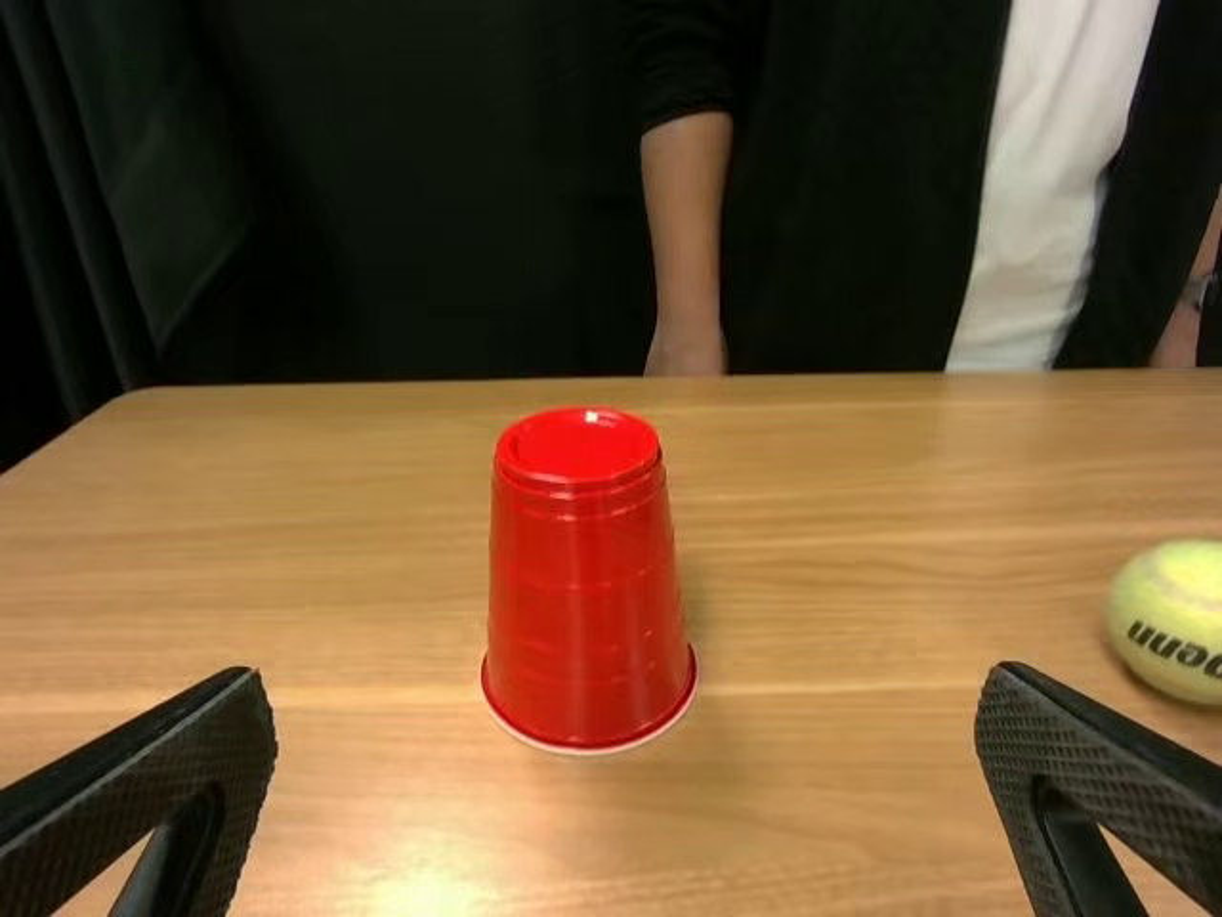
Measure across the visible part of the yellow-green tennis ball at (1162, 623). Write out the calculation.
True span ≈ 6.0 cm
Opposite edges: (1162, 543), (1162, 692)
Span in pixels = 692 − 543 = 149 px
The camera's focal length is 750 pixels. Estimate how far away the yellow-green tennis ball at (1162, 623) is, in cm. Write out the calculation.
Distance = focal length × true span ÷ span in pixels = 750 × 6.0 ÷ 149 = 30.2 cm
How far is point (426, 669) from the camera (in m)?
0.335
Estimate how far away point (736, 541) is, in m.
0.420
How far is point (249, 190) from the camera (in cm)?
65.5
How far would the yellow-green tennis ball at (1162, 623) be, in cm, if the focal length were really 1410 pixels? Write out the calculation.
Distance = focal length × true span ÷ span in pixels = 1410 × 6.0 ÷ 149 = 56.8 cm
